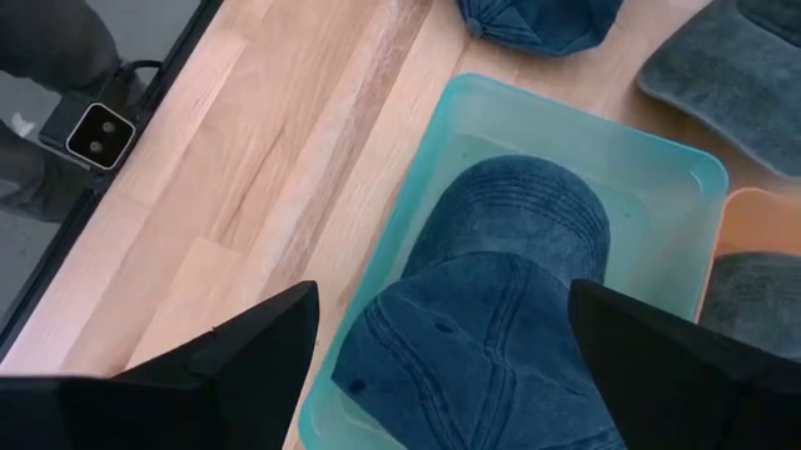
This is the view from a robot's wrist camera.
Tell me whether the blue hat at pixel x=494, y=311 sits left of the fingers. Answer yes or no.

no

What is the depth gap between the gripper fingertips and the blue hat at pixel x=494, y=311, along the approach direction only? Round it. Answer in a sentence.

Moving straight along its axis, the tool tip reaches the level of the blue hat at pixel x=494, y=311 after 11 cm.

Up or down from the gripper's aim in the wrist cam: how far to the blue hat at pixel x=494, y=311? Round it. Answer in a sentence.

To line the gripper up with the blue hat at pixel x=494, y=311 in its own frame, it must move 7 cm down.

